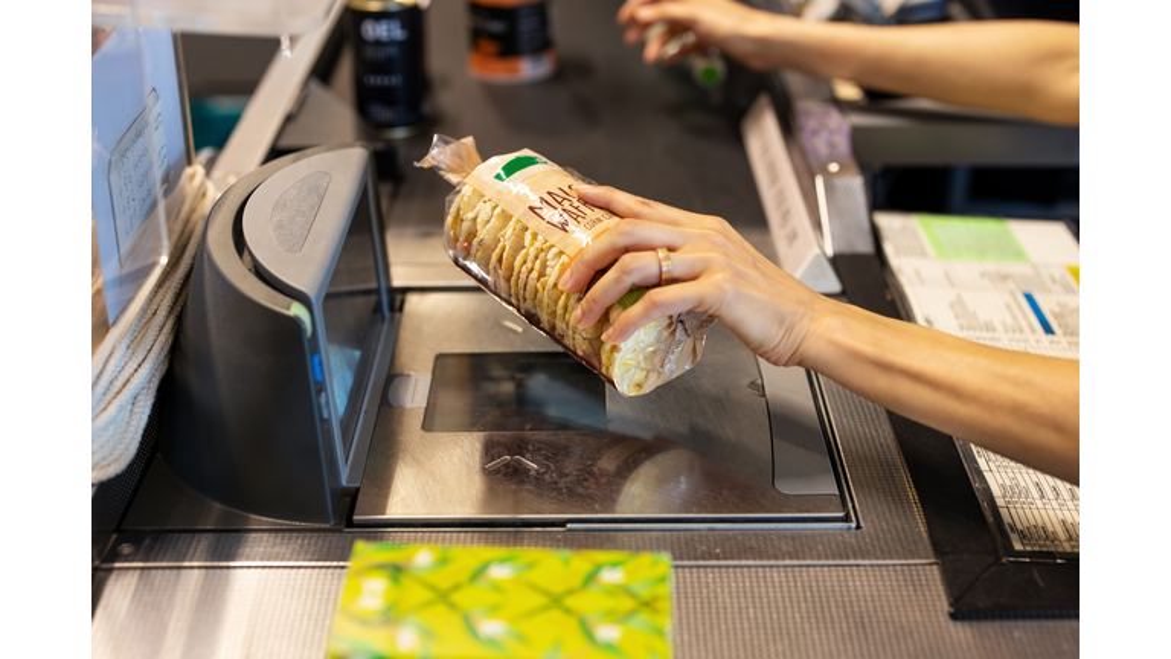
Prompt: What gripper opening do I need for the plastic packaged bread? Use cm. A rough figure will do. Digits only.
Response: 8

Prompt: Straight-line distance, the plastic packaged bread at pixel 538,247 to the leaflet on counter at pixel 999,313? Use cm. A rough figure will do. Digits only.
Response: 39

